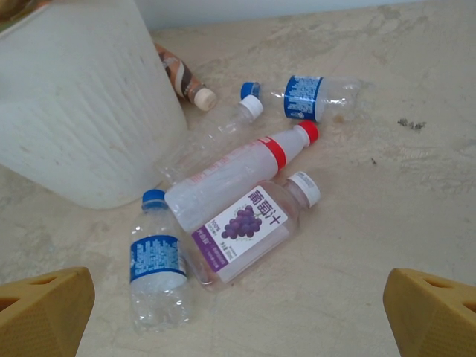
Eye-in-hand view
**Which horizontal direction in the image must a gripper holding the grape-label bottle seen at x=249, y=227 go to deliver it to the blue-capped bottle seen at x=157, y=268, right or left?**
left

**Holding the blue-capped bottle seen at x=157, y=268 still, which way must the gripper be shifted, left or right as the camera sees it, to end up at the blue-capped bottle seen at x=157, y=268?**
left

**Which edge of the brown bottle seen at x=182, y=78, right or left as the camera sees it, should a person grab to hold it at the end farthest from the gripper?**
left

